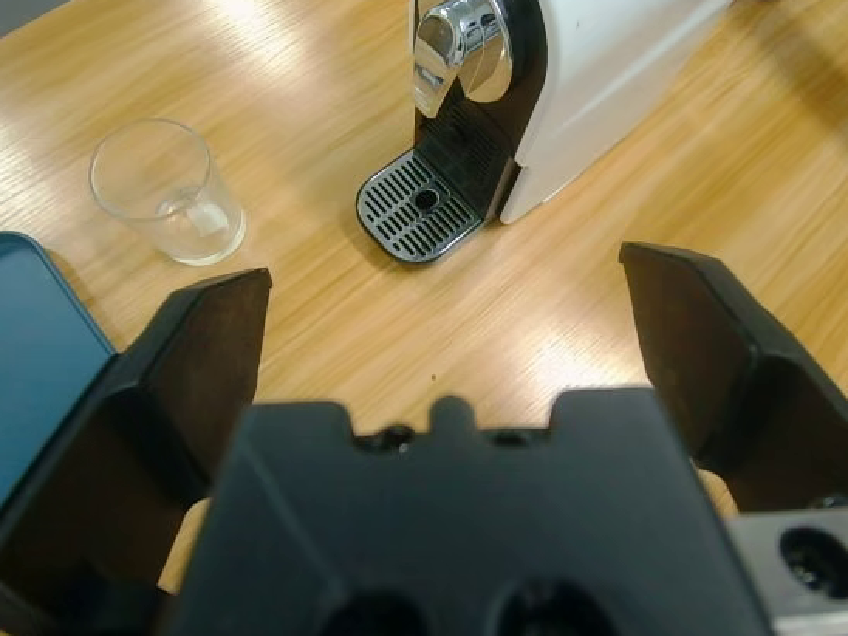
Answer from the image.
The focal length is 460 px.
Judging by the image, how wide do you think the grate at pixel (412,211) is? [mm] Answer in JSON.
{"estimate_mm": 82}

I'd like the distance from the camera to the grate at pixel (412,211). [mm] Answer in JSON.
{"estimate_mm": 356}

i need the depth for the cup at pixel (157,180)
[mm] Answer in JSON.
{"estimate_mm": 334}

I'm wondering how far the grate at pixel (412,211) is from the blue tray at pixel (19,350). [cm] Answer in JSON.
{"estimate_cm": 30.0}

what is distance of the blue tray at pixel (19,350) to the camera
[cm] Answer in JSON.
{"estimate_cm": 32.3}

